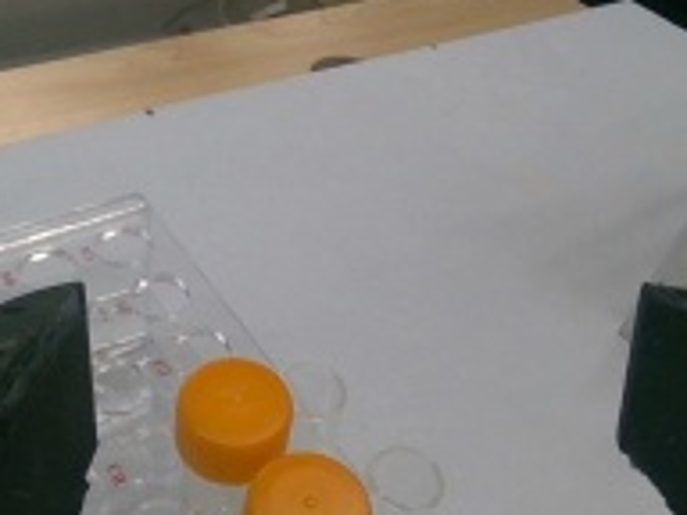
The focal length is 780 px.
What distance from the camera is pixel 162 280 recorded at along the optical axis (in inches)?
8.79

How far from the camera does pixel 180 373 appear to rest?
0.657 feet

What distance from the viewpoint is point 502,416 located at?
298 millimetres

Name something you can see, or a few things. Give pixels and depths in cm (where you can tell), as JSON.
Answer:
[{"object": "clear rack", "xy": [41, 277]}, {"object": "orange-capped tubes", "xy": [273, 491], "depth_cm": 12.2}]

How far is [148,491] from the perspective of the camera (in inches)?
6.84

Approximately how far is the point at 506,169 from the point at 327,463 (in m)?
0.319

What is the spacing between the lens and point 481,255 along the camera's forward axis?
367 millimetres

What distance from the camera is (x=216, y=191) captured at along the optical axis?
1.212ft

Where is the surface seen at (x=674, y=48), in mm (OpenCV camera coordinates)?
(226, -143, 567)

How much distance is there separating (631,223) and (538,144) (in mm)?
72

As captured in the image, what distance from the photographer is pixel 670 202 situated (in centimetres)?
42.6

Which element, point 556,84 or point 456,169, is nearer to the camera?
point 456,169

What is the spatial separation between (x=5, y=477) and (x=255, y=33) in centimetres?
49.8

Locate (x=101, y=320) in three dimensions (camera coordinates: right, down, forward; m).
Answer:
(-0.067, 0.017, 0.208)

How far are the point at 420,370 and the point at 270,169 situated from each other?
13.7 cm

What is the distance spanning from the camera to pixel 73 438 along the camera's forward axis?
0.089 metres

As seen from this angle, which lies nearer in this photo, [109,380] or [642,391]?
[642,391]

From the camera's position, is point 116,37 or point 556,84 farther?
point 116,37
